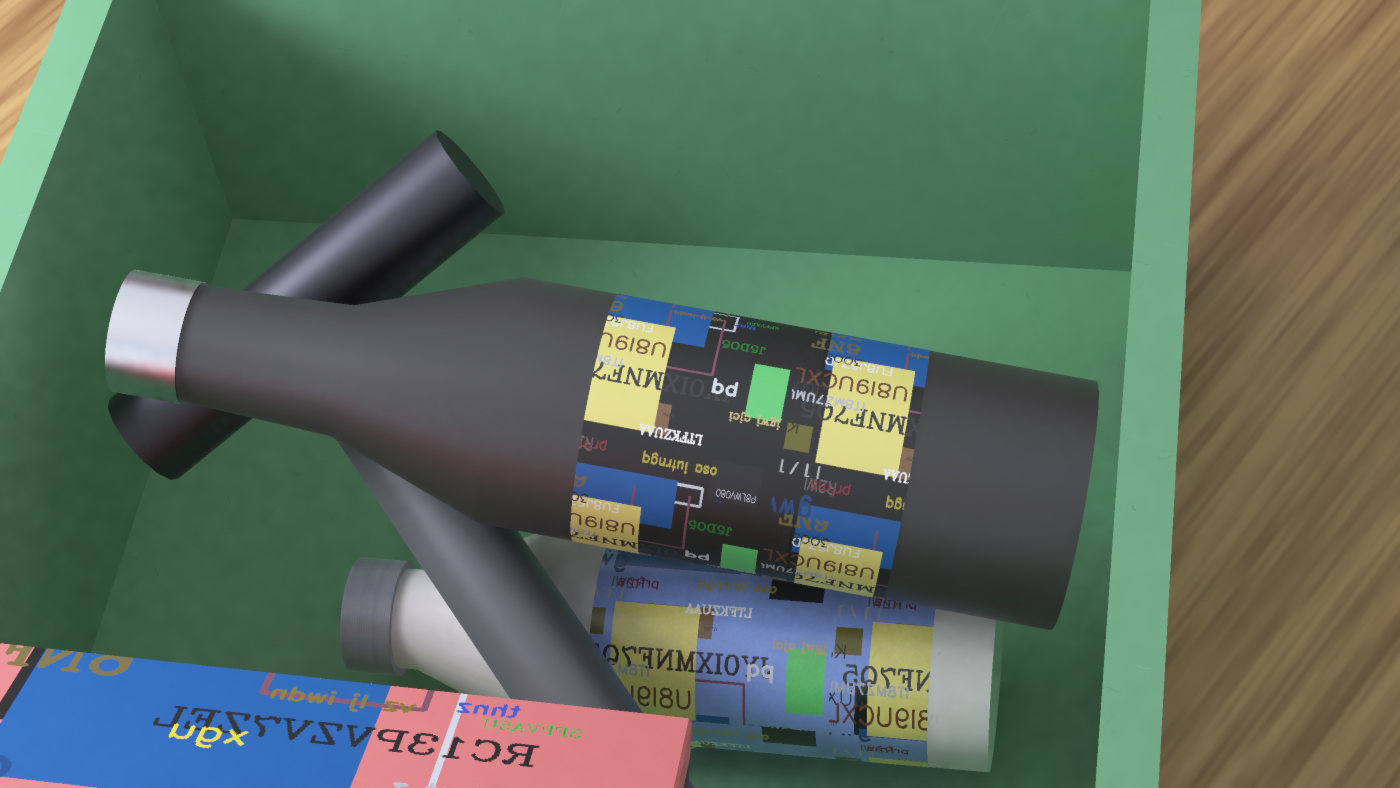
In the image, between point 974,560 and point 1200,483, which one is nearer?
point 974,560

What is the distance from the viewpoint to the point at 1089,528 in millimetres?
729

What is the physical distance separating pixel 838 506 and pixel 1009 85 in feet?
0.55

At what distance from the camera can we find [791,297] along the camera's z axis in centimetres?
78.6

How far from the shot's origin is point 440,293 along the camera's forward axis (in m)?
0.64

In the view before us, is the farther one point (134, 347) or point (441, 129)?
point (441, 129)

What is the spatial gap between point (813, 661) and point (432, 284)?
0.21 meters

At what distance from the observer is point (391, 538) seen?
74.8cm

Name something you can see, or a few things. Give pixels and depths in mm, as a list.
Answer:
- bottle (659,429): 609 mm

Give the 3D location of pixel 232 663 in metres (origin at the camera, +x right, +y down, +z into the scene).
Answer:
(-0.127, 0.073, 0.728)

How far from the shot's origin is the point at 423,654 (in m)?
0.69

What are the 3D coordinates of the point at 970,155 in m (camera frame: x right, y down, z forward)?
(0.076, -0.067, 0.751)

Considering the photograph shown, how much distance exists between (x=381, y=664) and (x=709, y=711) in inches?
3.50

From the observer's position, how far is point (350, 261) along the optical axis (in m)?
0.67

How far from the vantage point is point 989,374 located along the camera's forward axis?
0.62 m

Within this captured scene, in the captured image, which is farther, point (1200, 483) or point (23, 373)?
point (1200, 483)

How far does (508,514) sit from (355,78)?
0.19m

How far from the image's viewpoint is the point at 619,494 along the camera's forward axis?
2.013 ft
